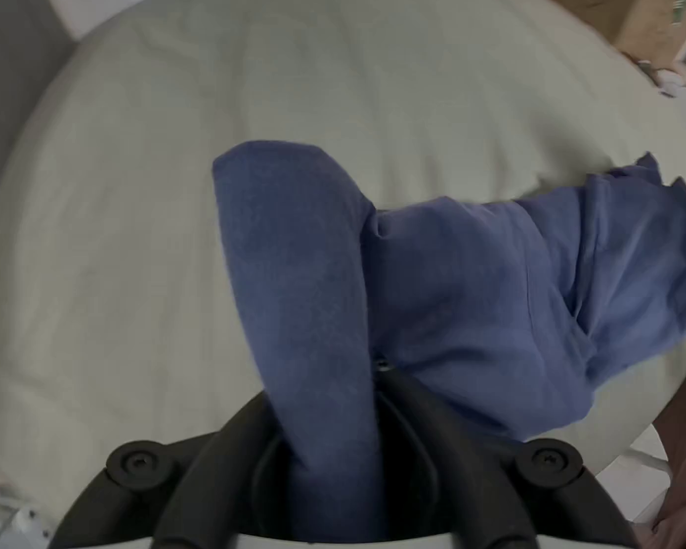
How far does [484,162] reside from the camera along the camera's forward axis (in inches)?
7.52

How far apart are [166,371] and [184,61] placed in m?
0.380

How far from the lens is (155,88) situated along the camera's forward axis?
0.254 metres

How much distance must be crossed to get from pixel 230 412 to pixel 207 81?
32.9cm

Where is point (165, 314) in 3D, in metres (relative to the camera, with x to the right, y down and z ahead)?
(-0.130, 0.033, 0.181)

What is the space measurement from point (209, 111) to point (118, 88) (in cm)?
25.0

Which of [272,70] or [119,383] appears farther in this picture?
[272,70]

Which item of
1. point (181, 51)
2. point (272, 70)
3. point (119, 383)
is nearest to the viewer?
point (119, 383)

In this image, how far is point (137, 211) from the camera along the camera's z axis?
0.206 metres

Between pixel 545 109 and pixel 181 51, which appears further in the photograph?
pixel 181 51

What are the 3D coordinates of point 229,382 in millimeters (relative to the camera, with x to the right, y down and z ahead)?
(-73, 72, 168)

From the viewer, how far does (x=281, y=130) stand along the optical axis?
0.211 meters

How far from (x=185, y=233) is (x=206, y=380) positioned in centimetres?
11.1

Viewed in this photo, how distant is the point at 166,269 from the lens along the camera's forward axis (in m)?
0.190

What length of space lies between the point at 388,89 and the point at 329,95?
0.055 m

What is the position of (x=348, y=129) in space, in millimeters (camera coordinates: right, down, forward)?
(5, -117, 207)

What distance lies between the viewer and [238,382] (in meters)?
0.167

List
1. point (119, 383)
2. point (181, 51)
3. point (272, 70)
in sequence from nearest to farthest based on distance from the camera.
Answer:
1. point (119, 383)
2. point (272, 70)
3. point (181, 51)

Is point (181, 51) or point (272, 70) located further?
point (181, 51)

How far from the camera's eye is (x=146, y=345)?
17.6cm

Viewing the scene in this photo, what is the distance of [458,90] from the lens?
212 mm

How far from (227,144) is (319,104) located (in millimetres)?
89

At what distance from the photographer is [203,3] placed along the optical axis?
0.337 m
